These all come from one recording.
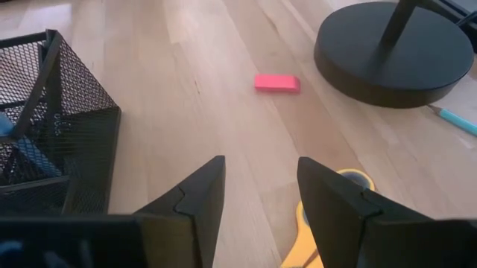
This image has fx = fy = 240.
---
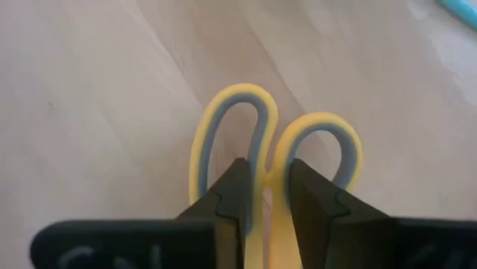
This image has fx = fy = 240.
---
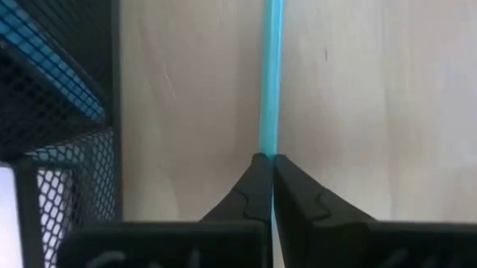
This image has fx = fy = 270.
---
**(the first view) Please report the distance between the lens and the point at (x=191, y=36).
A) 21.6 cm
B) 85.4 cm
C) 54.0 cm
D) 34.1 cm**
D

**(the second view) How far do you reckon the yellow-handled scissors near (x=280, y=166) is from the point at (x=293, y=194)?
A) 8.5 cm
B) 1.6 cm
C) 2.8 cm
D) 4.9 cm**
C

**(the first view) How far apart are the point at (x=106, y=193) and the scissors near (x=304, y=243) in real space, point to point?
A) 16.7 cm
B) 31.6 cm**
A

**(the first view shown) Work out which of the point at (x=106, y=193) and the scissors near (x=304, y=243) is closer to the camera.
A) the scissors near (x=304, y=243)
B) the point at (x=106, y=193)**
A

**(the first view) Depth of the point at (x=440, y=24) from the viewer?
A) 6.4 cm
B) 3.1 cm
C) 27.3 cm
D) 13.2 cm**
C

